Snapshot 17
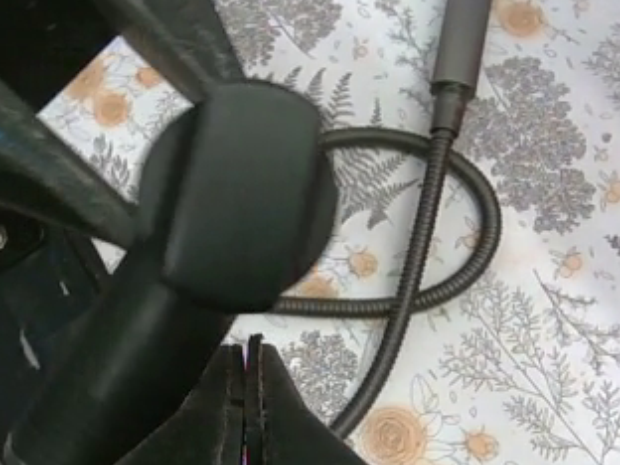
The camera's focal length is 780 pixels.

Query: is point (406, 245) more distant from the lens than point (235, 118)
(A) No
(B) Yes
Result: B
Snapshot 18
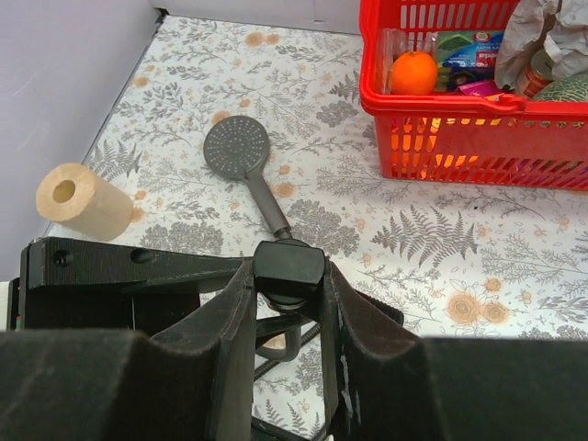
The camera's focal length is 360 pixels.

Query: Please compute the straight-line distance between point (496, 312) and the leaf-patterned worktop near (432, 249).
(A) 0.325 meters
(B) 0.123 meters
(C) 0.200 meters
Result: B
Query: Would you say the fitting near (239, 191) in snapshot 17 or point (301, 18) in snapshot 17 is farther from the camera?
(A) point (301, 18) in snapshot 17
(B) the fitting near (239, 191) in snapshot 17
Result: A
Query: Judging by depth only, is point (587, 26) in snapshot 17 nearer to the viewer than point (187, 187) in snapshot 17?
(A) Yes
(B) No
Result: B
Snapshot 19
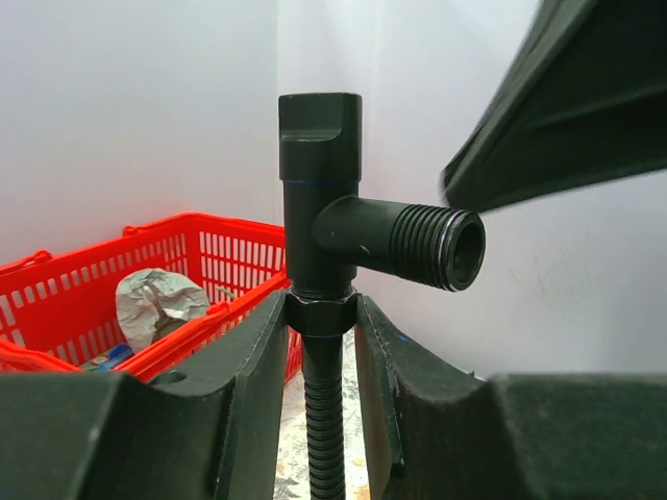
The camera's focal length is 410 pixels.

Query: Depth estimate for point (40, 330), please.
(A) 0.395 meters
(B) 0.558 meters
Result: B
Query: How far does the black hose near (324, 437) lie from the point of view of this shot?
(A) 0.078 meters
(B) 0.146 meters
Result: B
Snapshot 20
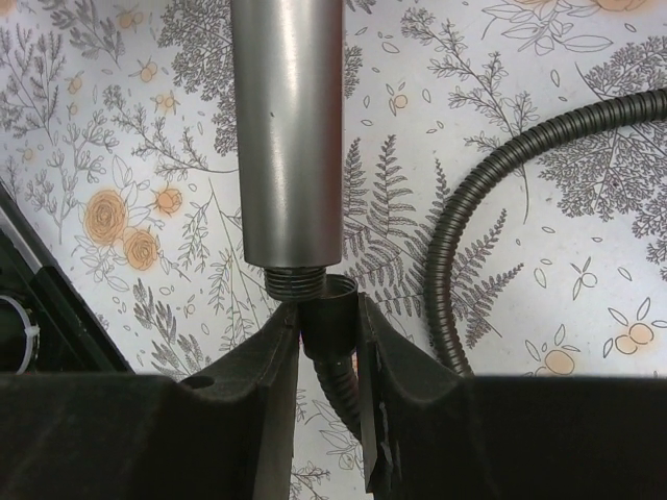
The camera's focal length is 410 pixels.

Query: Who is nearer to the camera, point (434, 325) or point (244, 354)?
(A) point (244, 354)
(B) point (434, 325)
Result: A
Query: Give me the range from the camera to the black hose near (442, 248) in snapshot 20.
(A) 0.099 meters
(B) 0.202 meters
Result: B
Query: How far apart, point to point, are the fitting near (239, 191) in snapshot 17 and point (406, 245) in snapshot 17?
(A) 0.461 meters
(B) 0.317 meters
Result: A
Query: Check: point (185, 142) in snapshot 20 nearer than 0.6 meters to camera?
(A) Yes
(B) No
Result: A
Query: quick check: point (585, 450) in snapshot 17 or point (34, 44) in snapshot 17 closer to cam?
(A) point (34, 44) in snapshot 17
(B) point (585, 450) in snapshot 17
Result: A
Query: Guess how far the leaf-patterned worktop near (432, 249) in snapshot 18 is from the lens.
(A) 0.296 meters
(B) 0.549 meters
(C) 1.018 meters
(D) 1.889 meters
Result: B
